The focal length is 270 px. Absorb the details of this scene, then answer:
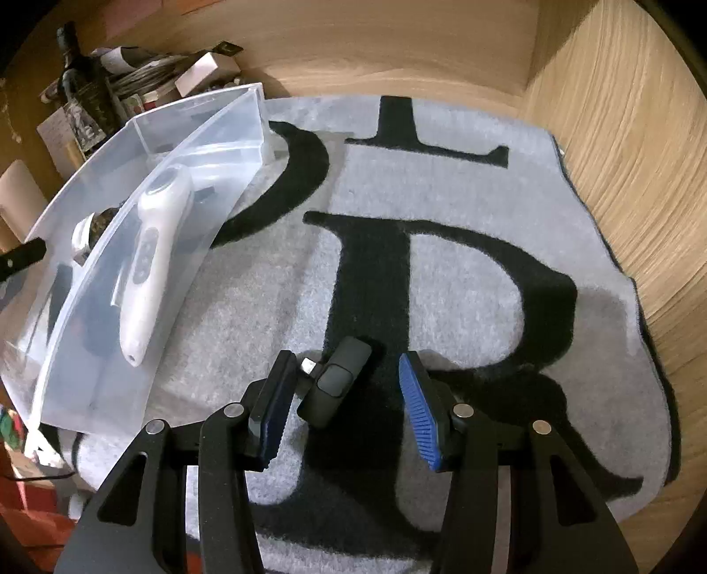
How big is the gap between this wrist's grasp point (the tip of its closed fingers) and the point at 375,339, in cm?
1.9

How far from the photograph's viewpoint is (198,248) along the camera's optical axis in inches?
6.72

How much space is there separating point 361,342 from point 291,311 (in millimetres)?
43

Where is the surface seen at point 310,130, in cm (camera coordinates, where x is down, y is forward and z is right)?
(-17.5, 25.5, -3.9)

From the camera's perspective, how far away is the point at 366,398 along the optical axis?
0.385ft

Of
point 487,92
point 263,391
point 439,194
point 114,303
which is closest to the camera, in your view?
point 263,391

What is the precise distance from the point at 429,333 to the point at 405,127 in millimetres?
236

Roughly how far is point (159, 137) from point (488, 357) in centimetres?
34.7

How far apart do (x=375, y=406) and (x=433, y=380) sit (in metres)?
0.033

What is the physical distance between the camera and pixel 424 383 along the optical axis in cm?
9.1

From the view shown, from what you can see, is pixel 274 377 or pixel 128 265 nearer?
pixel 274 377

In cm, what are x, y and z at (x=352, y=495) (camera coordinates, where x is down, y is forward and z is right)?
(8.6, 9.3, 0.3)

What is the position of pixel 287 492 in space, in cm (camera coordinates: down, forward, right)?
(8.7, 9.4, -2.6)

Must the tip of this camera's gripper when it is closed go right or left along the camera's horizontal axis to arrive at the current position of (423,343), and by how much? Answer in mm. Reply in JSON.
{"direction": "right", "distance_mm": 37}

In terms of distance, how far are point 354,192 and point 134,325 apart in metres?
0.174

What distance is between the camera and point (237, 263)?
0.534 ft

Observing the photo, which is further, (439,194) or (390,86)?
(390,86)

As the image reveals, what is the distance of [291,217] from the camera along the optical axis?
0.183 metres

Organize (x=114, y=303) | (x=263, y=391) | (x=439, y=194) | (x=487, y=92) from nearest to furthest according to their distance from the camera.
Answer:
(x=263, y=391)
(x=114, y=303)
(x=439, y=194)
(x=487, y=92)

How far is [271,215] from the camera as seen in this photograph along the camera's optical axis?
18.5 cm

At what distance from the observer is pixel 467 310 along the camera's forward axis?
0.139 meters

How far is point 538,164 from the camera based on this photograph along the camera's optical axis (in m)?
0.219

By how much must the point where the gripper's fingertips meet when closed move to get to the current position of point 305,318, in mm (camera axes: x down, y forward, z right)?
(-23, 12, -22)

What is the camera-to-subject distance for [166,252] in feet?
0.482

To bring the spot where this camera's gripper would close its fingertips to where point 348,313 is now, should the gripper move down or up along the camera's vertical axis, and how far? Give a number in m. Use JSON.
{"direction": "up", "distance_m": 0.026}

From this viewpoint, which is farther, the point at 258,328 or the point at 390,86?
the point at 390,86

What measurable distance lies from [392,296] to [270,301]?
0.220 feet
